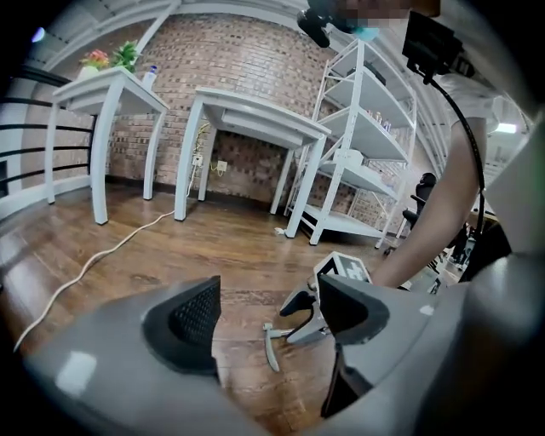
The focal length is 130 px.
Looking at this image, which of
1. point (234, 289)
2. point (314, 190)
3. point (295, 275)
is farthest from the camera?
point (314, 190)

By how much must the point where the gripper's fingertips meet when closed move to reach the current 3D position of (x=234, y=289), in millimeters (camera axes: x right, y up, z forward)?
(-142, -188, 260)

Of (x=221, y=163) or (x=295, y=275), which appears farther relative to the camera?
(x=221, y=163)

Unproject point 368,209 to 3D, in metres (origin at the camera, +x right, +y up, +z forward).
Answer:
(1.547, 0.102, 1.853)

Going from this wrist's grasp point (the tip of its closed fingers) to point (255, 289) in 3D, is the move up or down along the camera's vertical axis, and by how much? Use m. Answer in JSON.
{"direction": "down", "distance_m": 0.202}

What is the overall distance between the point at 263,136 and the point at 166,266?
0.925 meters

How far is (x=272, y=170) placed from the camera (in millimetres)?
1296

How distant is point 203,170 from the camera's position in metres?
1.074

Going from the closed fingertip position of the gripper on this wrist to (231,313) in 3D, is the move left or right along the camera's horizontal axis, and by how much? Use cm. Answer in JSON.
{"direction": "left", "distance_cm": 12.8}

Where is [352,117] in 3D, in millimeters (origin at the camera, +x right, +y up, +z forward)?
(519, 654, 652)

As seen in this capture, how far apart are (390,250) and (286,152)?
5.285ft

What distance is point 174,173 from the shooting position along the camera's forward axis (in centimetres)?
103.3

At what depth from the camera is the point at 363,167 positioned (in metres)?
0.944

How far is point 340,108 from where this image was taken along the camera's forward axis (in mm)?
1191

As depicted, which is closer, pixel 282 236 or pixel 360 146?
pixel 282 236

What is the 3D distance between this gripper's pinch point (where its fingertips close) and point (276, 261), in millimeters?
522

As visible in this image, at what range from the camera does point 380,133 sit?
2.440 feet

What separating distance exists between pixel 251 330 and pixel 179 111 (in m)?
1.662

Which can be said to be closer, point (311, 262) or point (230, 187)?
point (311, 262)

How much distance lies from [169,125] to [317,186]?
5.682 ft

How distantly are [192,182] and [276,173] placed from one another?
869mm

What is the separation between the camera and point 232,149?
1120 mm

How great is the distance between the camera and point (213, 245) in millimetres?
565

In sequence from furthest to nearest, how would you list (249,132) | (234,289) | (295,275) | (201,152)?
(201,152) > (249,132) > (295,275) > (234,289)

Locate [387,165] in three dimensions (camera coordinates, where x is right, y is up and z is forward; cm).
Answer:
(197.7, 88.1, 174.9)

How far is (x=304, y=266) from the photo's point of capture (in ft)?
2.008

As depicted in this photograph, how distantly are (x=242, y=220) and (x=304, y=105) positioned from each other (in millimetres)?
1387
